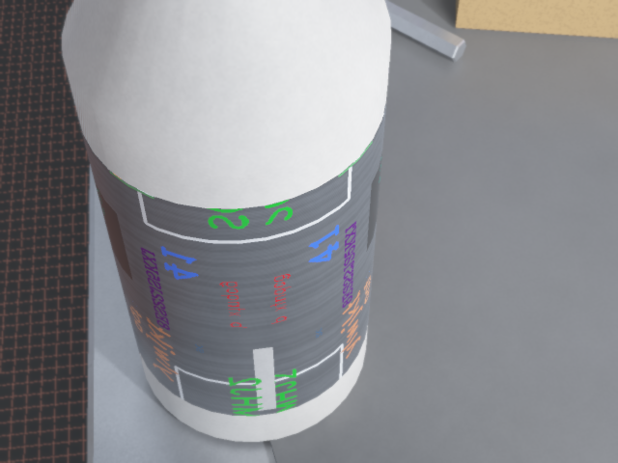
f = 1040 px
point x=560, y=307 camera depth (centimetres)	30.2
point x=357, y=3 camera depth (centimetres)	19.0
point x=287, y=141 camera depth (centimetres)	18.5
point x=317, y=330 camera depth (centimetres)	24.1
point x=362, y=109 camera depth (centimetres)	19.4
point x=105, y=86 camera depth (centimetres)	18.6
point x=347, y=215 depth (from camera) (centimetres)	21.5
